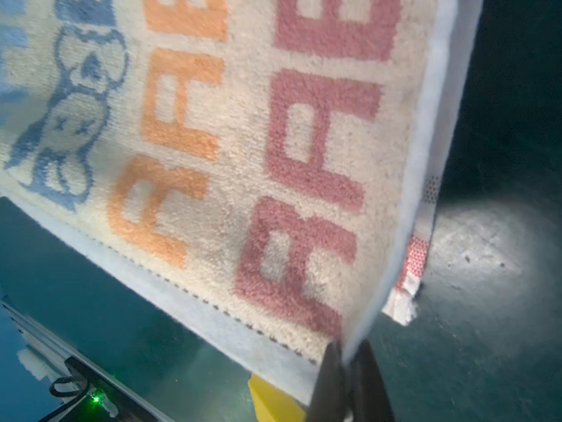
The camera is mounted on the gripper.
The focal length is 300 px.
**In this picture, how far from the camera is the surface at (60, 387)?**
Estimated at 530 mm.

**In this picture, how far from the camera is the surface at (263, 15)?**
Estimated at 99 mm.

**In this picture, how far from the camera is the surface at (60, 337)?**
Estimated at 508 mm.

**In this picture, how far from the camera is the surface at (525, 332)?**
Estimated at 103 mm.

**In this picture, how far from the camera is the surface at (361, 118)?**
Estimated at 92 mm.

